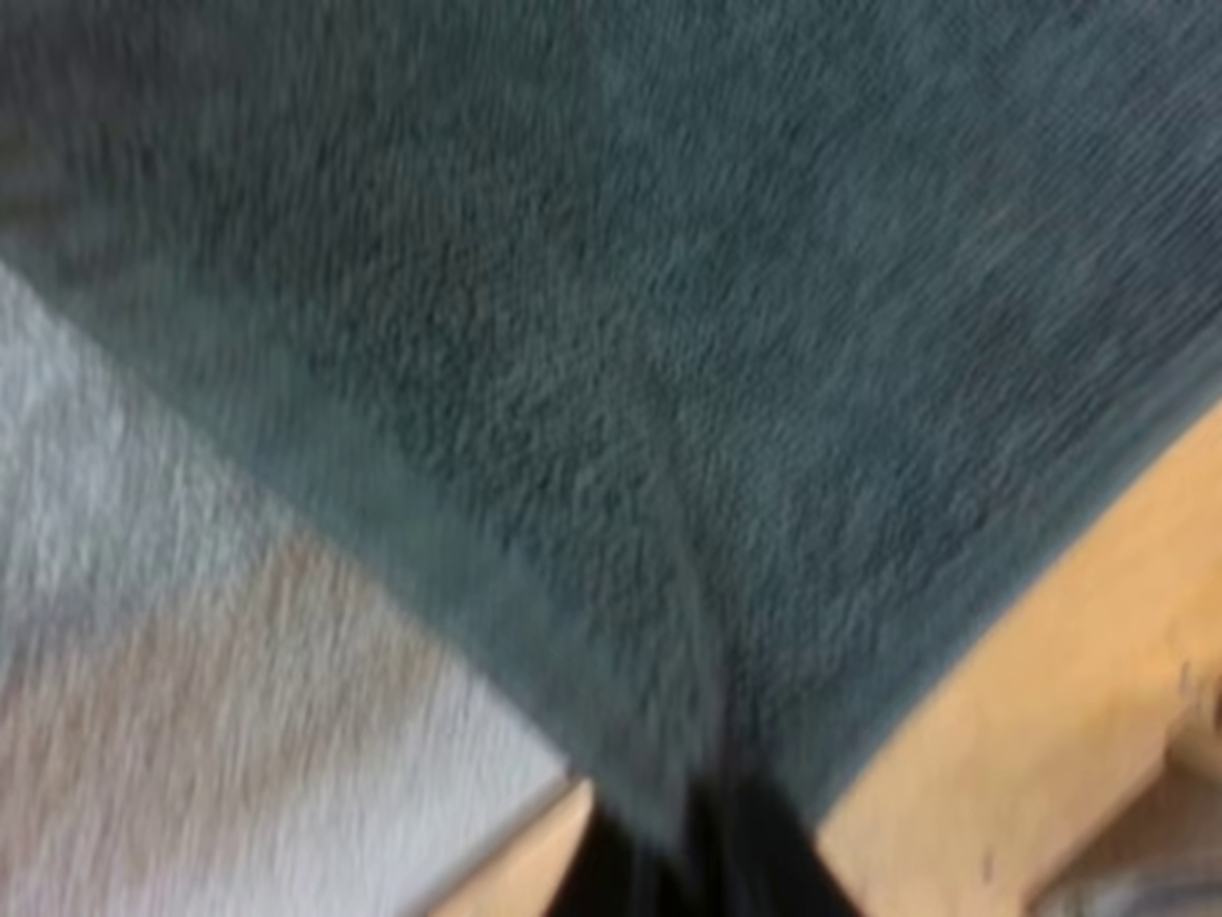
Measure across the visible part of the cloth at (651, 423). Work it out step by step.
Actual span ~ 13.6 cm
Edges: (195, 423), (1184, 423)
Span in pixels = 1184 - 195 = 989 px
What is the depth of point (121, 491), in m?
0.181
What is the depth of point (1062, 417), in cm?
16.2
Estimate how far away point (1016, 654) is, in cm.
26.6
